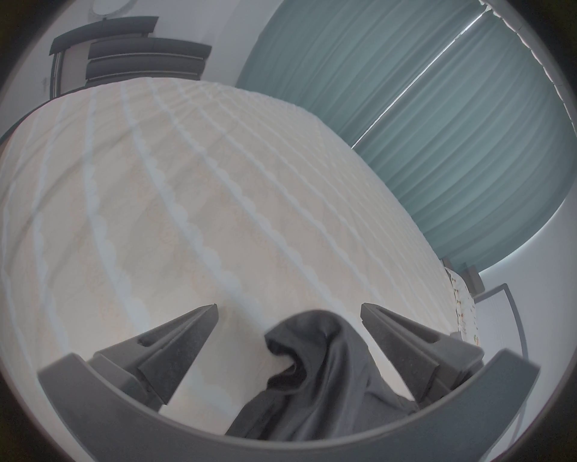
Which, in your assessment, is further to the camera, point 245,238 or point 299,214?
point 299,214

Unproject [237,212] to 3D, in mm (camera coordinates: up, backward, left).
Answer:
(21, -171, 58)

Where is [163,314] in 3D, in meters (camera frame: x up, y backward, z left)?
(-0.061, -0.087, 0.092)

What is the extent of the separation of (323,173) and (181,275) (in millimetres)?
359

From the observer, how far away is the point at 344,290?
19.4 cm

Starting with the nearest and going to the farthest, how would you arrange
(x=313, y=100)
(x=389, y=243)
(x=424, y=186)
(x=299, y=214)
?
(x=299, y=214) → (x=389, y=243) → (x=424, y=186) → (x=313, y=100)

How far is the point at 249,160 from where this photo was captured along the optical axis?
23.7cm

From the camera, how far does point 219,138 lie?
22.8 cm

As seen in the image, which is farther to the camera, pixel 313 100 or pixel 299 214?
pixel 313 100

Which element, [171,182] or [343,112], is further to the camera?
[343,112]

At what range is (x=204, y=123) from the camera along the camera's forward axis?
0.759ft

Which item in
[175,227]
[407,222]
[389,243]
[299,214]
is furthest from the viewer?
[407,222]

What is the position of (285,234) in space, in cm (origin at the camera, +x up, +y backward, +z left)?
(-0.4, -19.2, 0.4)

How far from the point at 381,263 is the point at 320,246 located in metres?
0.171

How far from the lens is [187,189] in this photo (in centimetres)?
15.1

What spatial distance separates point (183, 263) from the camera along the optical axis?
11.4 cm

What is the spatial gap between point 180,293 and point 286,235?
130mm

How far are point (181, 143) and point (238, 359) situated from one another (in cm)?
26.4

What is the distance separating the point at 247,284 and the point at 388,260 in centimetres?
31.7

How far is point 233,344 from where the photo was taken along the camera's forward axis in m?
0.102

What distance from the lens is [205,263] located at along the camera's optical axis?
12.5 centimetres

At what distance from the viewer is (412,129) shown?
2.799 ft

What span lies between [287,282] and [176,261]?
106 millimetres
